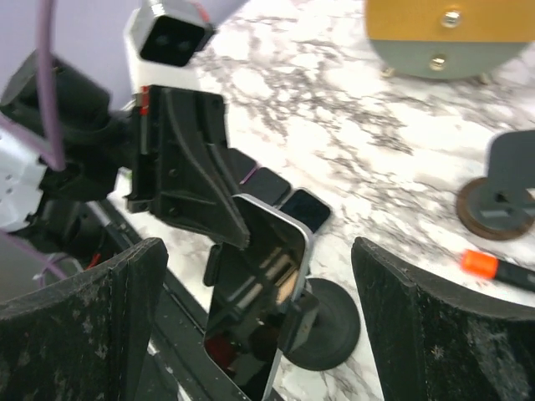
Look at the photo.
### From the camera's angle, does the phone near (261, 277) head right if it's pushed away from the brown disc?
no

### Which side of the brown disc, right or left, should a spoon go if it must sit between the brown disc and the phone in the picture?
left

### Suppose someone insists the brown disc is not closer to the camera than the phone. Are they right or wrong?
right

### If this image were displayed mirrored, would the small stand near (495, 206) show up on the right or left half?
left

### To set a sponge in the same half of the image as the small stand near (495, 206), should the robot put it in the left or right half?
right

